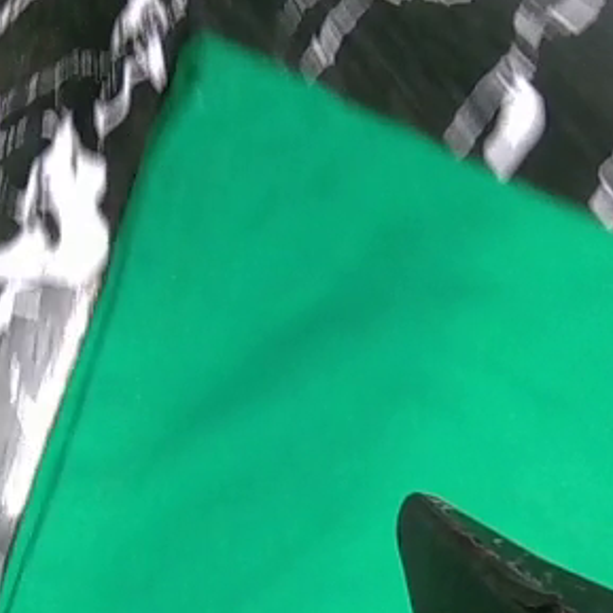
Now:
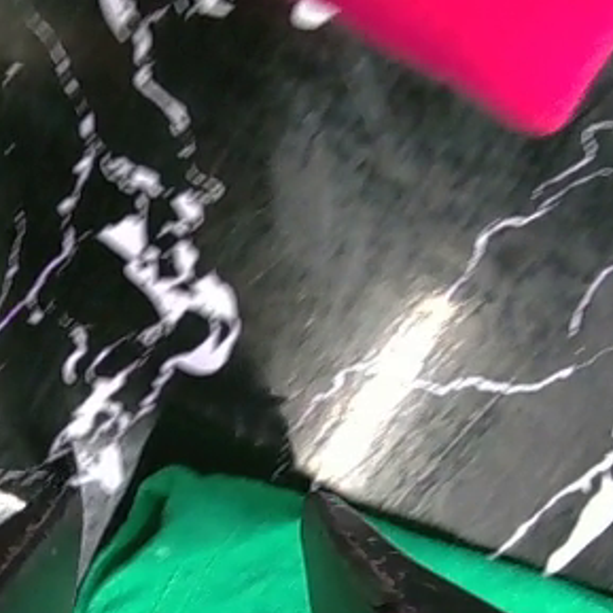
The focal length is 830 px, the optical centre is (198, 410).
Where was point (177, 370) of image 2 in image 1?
out of view
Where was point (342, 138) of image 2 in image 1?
out of view
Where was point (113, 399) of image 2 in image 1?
out of view
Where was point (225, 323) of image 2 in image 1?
out of view
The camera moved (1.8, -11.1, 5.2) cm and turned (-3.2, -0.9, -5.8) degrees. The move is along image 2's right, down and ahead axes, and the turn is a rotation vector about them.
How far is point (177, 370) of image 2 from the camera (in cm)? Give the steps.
Match in image 1: out of view, so can't triangulate
Estimated depth ~ 14.2 cm
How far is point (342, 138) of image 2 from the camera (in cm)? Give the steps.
Match in image 1: out of view, so can't triangulate
Estimated depth ~ 12.8 cm
